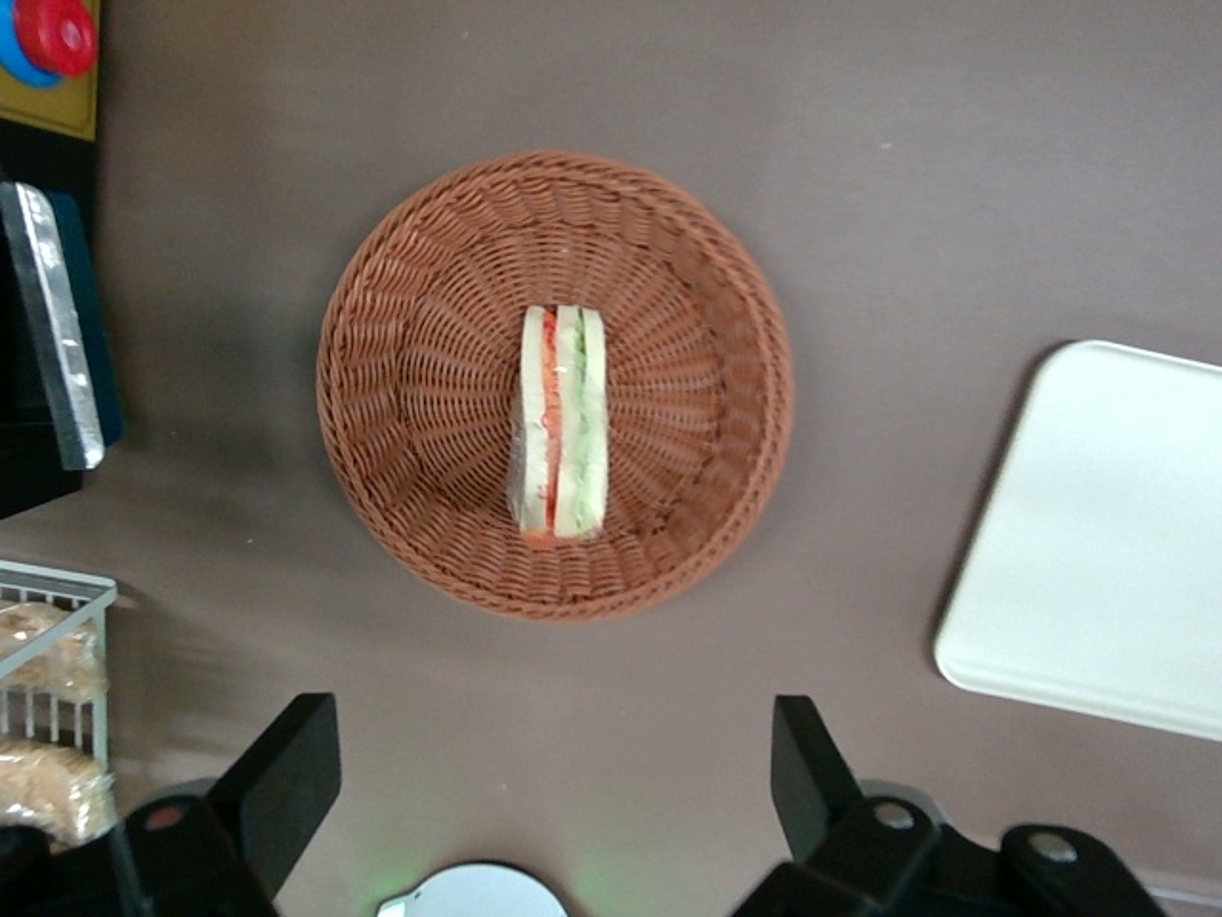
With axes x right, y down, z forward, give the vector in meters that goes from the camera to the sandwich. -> (-0.033, -0.024, 0.429)
